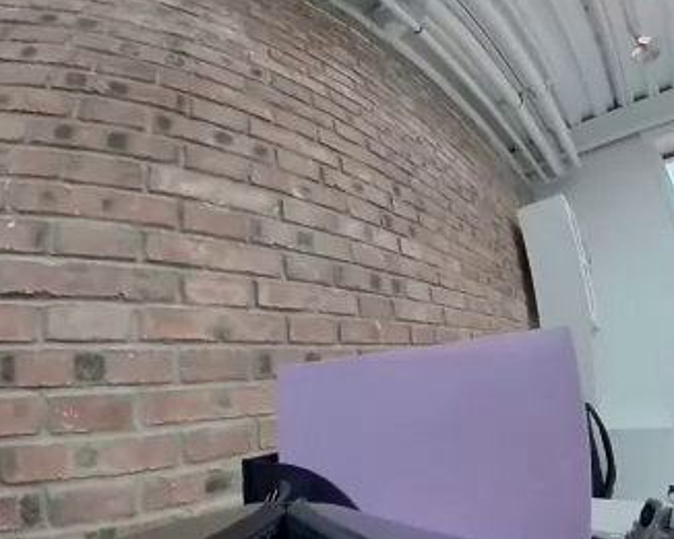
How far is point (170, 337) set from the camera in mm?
388

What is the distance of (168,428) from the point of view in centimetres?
34.1

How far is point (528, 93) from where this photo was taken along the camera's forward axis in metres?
1.827

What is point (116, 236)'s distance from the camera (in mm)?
382

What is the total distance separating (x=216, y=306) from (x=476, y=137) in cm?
198.3

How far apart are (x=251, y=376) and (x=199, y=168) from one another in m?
0.368

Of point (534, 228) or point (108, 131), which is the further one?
point (534, 228)

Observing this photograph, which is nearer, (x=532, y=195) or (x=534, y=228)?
(x=534, y=228)

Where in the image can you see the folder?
(443, 434)

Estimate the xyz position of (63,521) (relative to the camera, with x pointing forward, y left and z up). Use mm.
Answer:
(204, 328, -287)

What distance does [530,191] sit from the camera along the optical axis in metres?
2.839

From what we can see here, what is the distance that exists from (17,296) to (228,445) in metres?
0.358

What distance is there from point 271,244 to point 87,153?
33.8 cm

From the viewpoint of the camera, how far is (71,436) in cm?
25.5

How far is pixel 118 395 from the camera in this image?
31.4 centimetres

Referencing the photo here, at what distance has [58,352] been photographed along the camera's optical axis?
28.3cm

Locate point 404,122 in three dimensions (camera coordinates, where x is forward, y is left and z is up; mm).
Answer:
(1159, -252, 547)

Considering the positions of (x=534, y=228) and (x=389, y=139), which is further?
(x=534, y=228)
